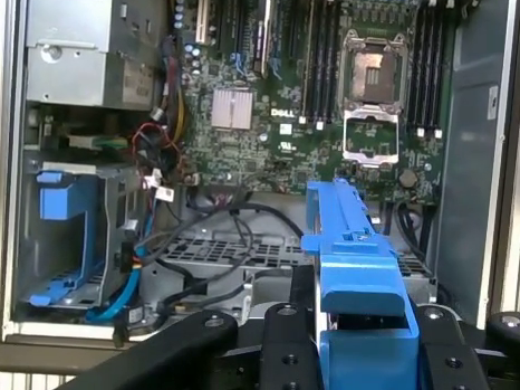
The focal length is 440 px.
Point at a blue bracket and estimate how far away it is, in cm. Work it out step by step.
Pixel: (368, 364)
Edges: (321, 296), (402, 283)
Size in pixels = √((402 − 321)² + (296 − 283)²) = 82 px
Physical size ≈ 2.0 cm
Distance = focal length × physical size ÷ size in pixels = 440 × 2.0 ÷ 82 = 10.7 cm
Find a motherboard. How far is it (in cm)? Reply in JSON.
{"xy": [316, 47], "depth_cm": 50.8}
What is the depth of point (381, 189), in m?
0.525
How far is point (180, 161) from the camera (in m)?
0.495
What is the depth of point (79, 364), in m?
0.354
